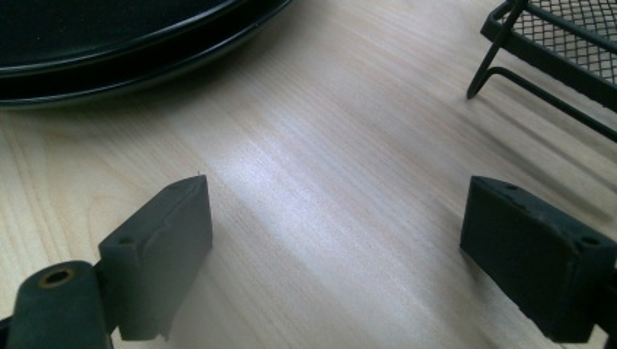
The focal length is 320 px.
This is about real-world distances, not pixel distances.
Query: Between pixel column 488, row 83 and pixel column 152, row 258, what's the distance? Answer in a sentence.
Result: My estimate is 0.140m.
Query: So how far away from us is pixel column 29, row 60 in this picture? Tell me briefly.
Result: Roughly 0.090m from the viewpoint.
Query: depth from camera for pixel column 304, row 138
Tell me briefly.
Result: Close to 0.121m.
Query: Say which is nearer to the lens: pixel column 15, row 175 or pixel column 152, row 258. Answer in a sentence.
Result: The closer one is pixel column 152, row 258.
